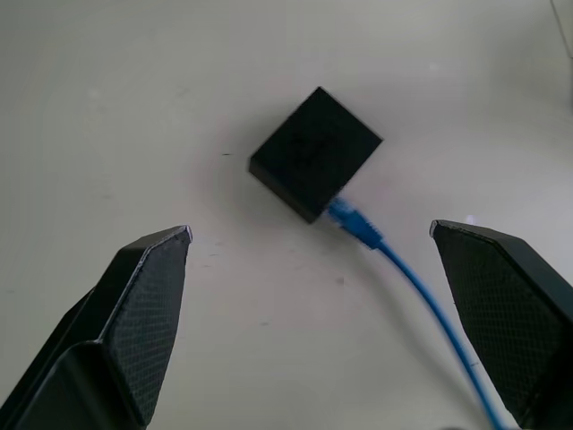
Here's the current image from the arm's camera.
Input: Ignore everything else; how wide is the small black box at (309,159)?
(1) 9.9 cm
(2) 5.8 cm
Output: (2)
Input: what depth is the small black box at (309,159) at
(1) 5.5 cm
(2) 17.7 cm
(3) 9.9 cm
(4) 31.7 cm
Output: (2)
